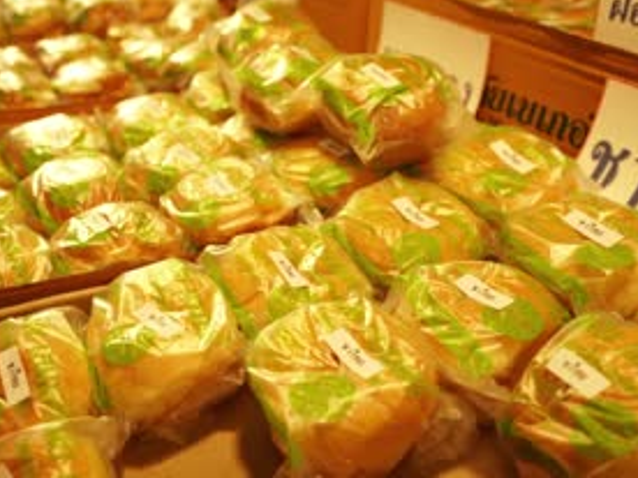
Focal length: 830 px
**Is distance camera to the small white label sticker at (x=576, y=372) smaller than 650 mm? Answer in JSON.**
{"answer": true}

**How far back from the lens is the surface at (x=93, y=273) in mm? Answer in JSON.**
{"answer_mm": 512}

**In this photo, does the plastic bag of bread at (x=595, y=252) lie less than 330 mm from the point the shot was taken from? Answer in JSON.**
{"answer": false}

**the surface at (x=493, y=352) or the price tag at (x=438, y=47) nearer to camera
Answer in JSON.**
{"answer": "surface at (x=493, y=352)"}

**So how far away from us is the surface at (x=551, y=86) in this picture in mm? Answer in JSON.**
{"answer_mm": 622}

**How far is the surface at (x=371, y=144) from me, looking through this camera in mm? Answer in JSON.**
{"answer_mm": 549}

